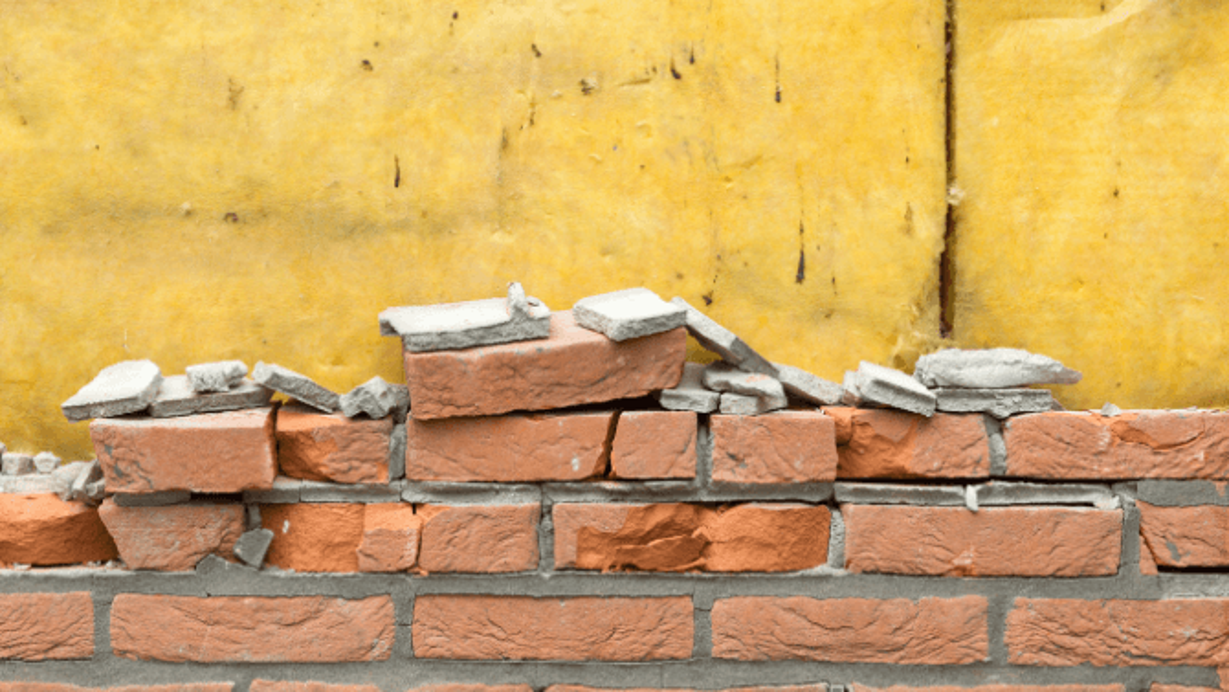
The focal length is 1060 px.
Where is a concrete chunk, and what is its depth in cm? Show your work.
Position in the image: (991, 369)
Opposite edges: (916, 368), (1081, 375)
Span in the image = √((1081 - 916)² + (375 - 368)²) = 165 px
Real span ≈ 12.3 cm
Distance from the camera = focal length · real span / span in the image = 1060 · 12.3 / 165 = 79.0 cm
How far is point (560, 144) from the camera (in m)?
0.817
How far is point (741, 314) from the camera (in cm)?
82.8
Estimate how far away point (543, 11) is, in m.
0.812
